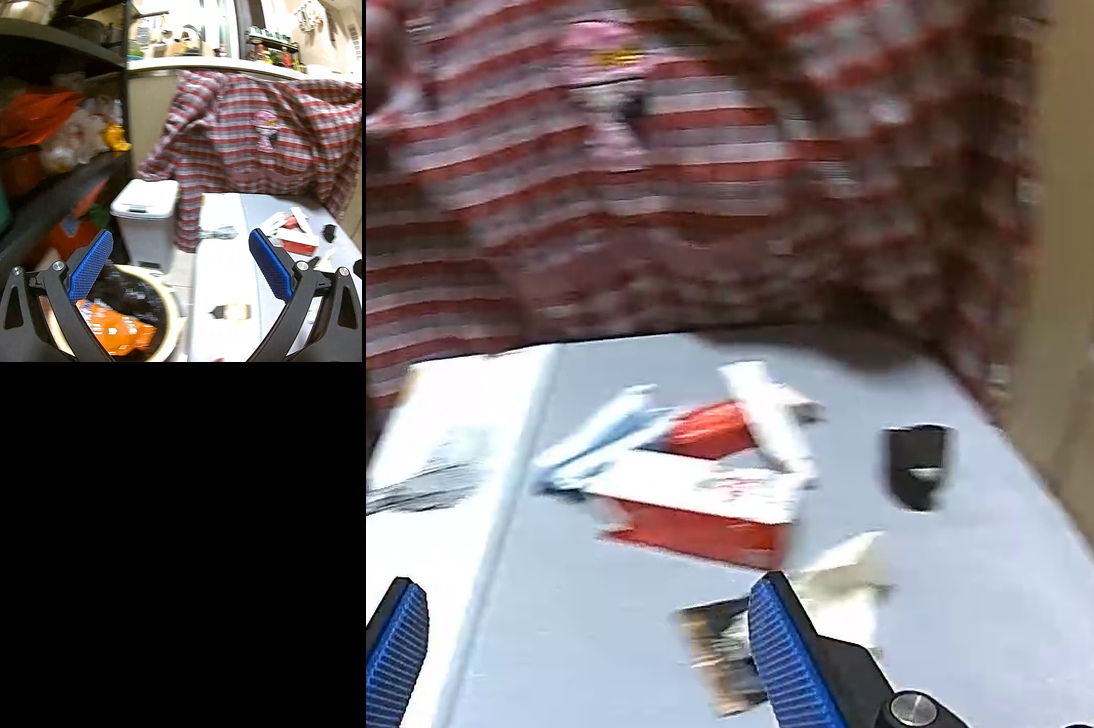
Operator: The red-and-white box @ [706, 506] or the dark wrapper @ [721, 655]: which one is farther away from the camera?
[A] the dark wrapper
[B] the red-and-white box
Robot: B
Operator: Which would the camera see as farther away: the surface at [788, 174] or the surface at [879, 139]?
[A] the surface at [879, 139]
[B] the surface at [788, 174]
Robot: B
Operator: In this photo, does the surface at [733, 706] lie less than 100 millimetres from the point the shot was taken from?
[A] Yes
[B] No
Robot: B
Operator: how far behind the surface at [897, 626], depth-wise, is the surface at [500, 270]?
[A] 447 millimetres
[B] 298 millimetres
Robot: B
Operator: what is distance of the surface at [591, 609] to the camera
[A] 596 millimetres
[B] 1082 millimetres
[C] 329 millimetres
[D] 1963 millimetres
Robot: C
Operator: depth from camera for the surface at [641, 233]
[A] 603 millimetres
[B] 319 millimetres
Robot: A
